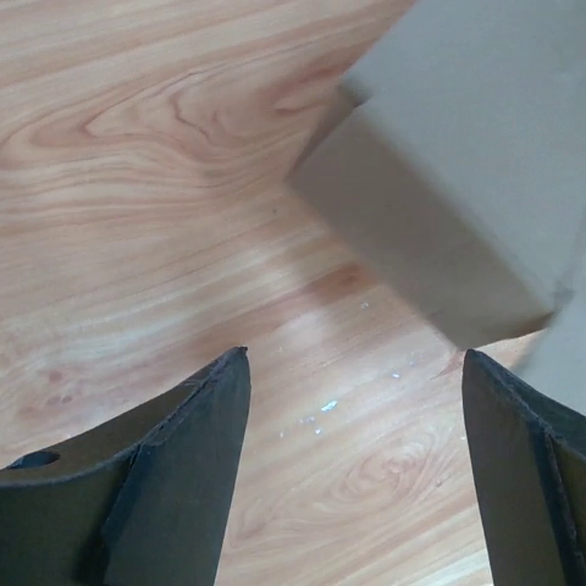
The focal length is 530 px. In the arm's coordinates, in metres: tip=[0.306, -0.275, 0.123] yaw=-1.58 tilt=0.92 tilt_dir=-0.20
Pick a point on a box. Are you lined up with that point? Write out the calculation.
Box: at (517, 159)
Going straight down, the gripper lands at: (298, 334)
Gap right in the image ≈ 0.059 m
Gap up in the image ≈ 0.066 m
Image right, in the arm's axes = (cos(yaw), sin(yaw)) = (cos(-1.58), sin(-1.58)) = (-0.009, -1.000)
Image up, in the arm's axes = (-sin(yaw), cos(yaw)) = (1.000, -0.009)
Move = gap right * image right + gap up * image up = 0.059 * (-0.009, -1.000) + 0.066 * (1.000, -0.009) = (0.065, -0.060) m
Goal = tip + move = (0.306, -0.275) + (0.065, -0.060) = (0.371, -0.335) m
Distance to move = sqrt(0.065^2 + (-0.060)^2) = 0.088 m
Lined up (within 0.02 m)? 0.088 >= 0.02, so no
